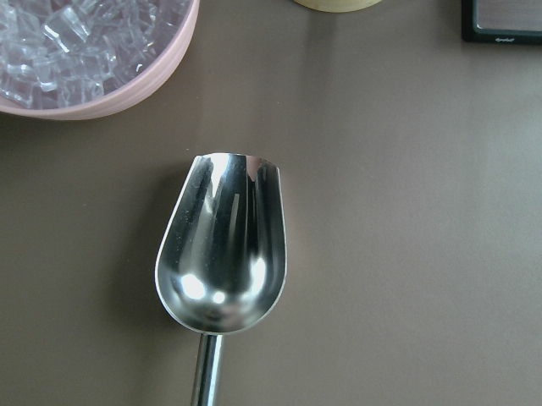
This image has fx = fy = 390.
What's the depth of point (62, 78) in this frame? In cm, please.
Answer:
27.9 centimetres
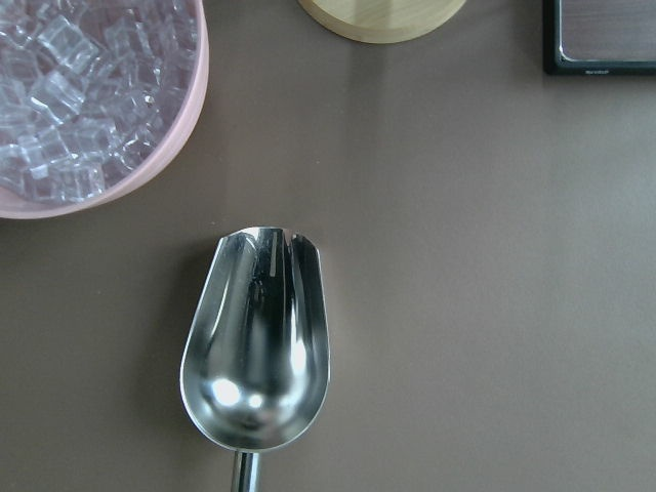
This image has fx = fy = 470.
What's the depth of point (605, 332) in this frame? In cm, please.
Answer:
34.2 centimetres
